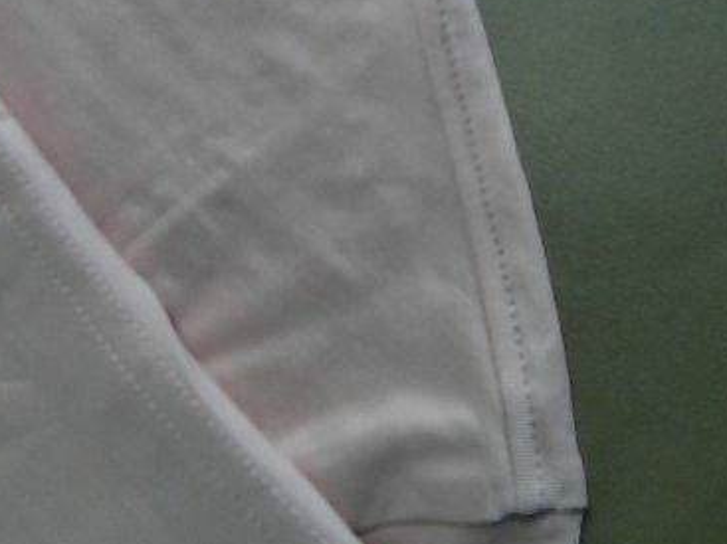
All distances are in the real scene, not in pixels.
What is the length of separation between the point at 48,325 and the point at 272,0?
73 millimetres

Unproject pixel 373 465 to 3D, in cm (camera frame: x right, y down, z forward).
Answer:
(0.2, 3.3, 16.0)

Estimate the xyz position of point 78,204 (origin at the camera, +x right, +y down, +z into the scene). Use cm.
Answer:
(-5.3, -1.3, 17.2)

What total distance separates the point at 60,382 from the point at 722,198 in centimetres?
12.1

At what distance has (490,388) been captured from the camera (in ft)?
0.512

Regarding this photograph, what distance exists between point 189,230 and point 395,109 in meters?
0.043

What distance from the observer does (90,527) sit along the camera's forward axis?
0.170 m

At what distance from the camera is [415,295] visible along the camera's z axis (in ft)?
0.521

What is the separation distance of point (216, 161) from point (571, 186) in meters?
0.064

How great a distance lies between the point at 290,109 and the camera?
6.44 inches

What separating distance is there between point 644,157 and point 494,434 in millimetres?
53

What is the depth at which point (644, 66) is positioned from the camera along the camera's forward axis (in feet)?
0.497

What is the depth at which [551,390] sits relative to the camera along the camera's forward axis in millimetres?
154

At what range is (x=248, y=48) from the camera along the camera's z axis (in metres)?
0.165

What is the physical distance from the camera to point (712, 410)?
149mm

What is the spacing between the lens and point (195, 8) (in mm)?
168

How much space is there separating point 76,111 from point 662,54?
4.21 inches

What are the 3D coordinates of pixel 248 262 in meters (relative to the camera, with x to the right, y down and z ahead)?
(-0.021, -0.002, 0.165)
